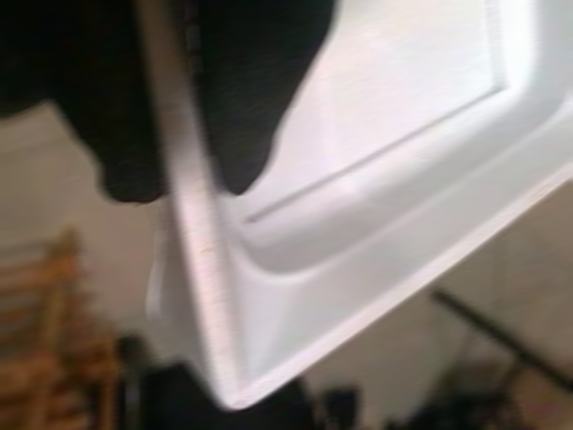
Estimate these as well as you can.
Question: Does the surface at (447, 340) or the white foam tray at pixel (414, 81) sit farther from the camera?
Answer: the surface at (447, 340)

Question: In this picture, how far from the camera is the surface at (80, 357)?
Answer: about 31.0 inches

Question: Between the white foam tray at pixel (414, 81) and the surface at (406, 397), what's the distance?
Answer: about 41.0 inches

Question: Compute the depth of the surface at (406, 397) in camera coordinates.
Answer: about 44.0 inches

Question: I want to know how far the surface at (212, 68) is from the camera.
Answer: about 2.6 inches

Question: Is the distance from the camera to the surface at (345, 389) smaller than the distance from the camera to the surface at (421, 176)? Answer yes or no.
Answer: no

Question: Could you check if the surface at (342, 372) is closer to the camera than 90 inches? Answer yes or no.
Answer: yes

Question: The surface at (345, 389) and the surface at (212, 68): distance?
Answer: about 41.7 inches

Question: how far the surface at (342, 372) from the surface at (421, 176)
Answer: about 36.4 inches

